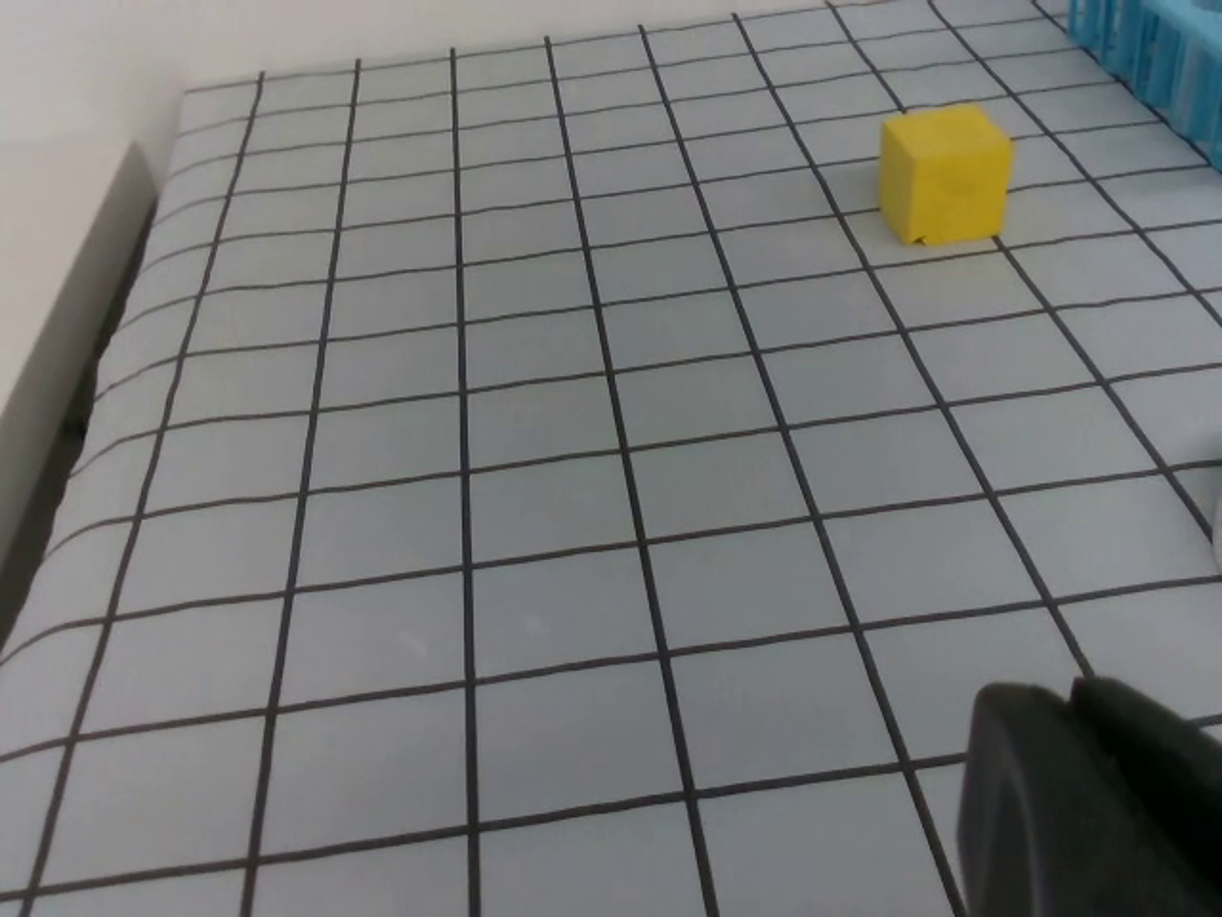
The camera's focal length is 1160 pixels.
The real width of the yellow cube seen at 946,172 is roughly 2 in.
